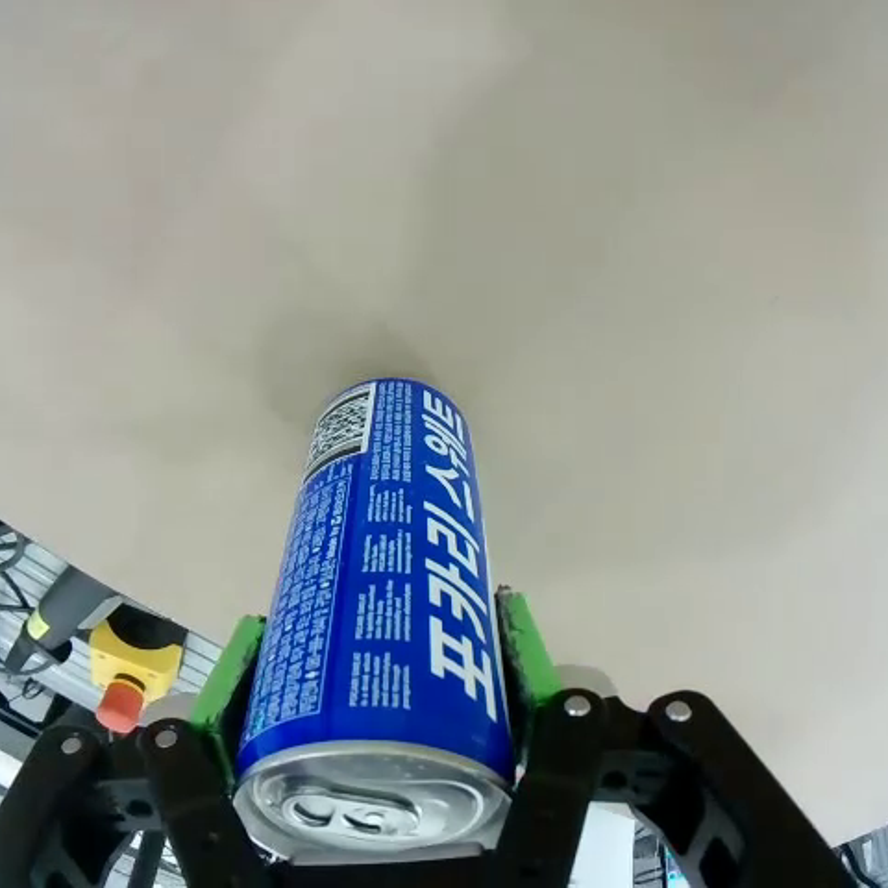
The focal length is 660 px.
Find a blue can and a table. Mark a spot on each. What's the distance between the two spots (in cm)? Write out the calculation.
Blue can: at (378, 557), depth ≈ 12.6 cm
Table: at (639, 278), depth ≈ 18.0 cm
Difference in the image plane ≈ 10.3 cm
Depth difference = 18.0 − 12.6 = 5.4 cm
Distance = √(difference in the image plane² + depth difference²) = √(10.3² + 5.4²) = 11.6 cm
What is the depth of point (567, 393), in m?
0.21
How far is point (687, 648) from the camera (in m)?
0.29
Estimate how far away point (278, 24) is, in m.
0.14
